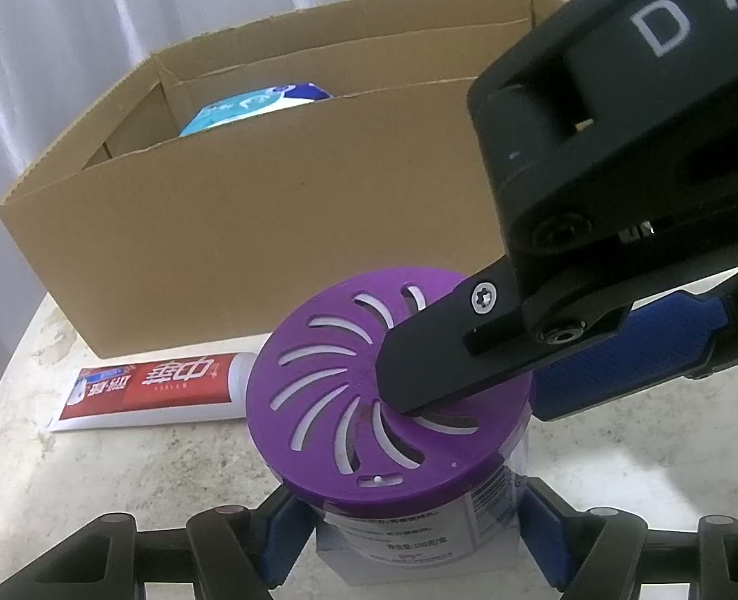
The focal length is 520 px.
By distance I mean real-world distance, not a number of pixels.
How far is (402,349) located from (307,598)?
4.43 inches

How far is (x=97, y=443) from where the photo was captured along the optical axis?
0.226 metres

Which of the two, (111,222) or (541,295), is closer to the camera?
(541,295)

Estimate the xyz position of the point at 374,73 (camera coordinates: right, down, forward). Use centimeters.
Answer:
(0.1, -16.7, 36.2)

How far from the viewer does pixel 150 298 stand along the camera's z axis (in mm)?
239

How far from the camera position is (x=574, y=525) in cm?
9.0

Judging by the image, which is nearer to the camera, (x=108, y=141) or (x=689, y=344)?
(x=689, y=344)

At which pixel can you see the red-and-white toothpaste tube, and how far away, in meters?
(157, 389), 0.215 meters

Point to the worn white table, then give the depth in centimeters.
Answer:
(732, 463), 15.3 centimeters

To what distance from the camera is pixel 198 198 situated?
0.201 metres

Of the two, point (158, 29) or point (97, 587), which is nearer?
point (97, 587)

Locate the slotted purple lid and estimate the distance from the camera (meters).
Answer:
(325,377), 0.112 meters

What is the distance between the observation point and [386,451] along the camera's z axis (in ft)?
0.319

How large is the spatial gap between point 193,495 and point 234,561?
0.439 ft

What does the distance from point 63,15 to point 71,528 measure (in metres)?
0.489

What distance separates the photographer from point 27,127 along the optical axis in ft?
1.479

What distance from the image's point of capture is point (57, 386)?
0.862 ft

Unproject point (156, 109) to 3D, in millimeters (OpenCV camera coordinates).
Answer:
(-160, -144, 352)

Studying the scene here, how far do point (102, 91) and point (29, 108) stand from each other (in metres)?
0.083

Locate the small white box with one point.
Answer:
(360, 565)

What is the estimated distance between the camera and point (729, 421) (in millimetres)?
165
